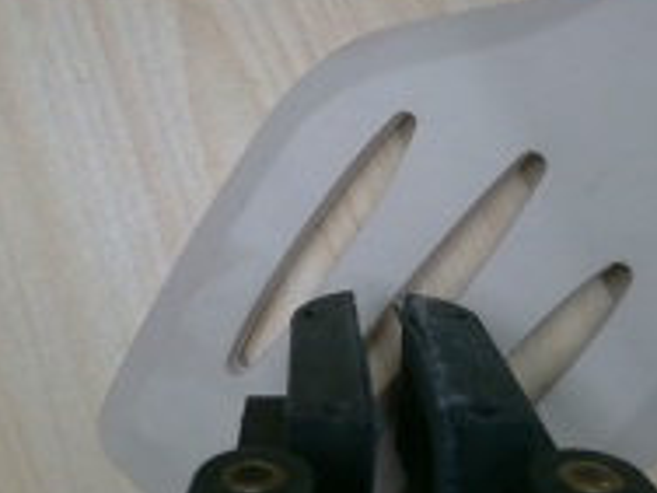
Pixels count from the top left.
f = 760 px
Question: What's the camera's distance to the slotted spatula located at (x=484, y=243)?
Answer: 11.9 cm

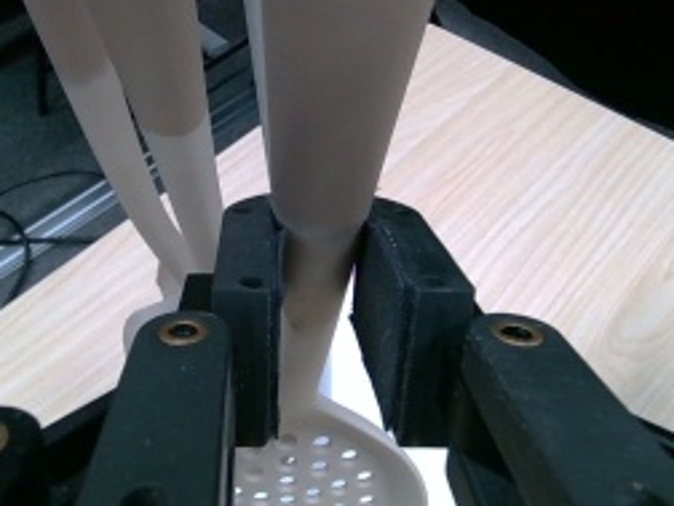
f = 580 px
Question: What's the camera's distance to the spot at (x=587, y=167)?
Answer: 52.8 cm

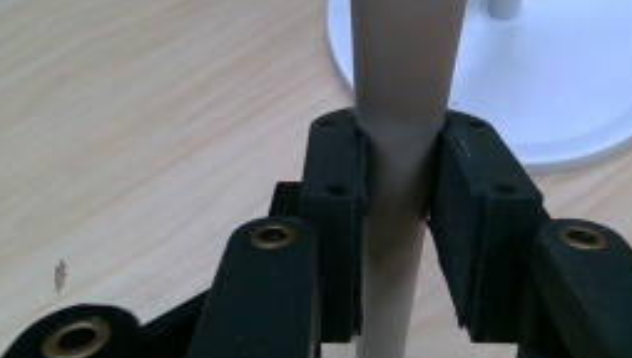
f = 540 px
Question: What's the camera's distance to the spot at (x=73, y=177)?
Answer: 30.1 cm

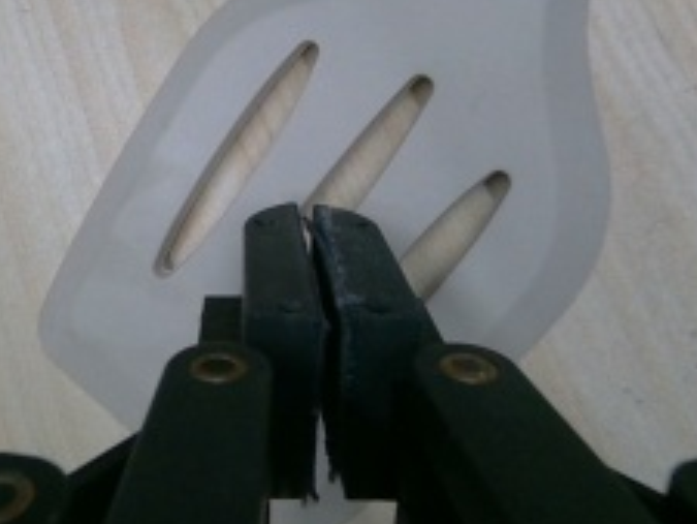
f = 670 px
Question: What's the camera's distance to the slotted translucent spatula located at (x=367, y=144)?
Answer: 11.9 cm

